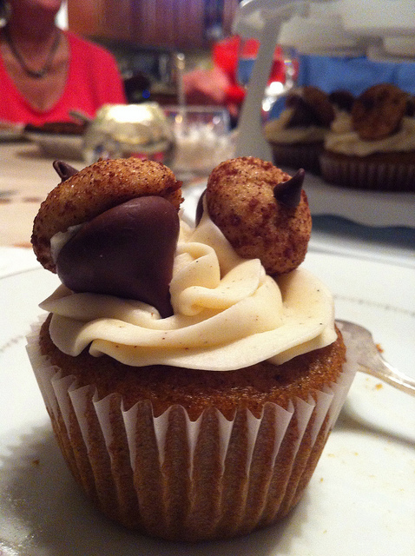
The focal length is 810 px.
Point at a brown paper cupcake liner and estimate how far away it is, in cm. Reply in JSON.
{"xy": [187, 456], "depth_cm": 17.3}
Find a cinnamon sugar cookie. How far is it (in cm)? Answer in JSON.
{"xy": [99, 196], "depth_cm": 16.9}
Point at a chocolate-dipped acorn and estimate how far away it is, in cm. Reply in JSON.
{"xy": [112, 229], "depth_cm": 16.7}
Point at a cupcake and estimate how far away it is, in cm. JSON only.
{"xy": [187, 345], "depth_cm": 16.9}
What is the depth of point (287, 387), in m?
0.175
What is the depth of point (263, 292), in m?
0.180
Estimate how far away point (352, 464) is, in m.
0.199
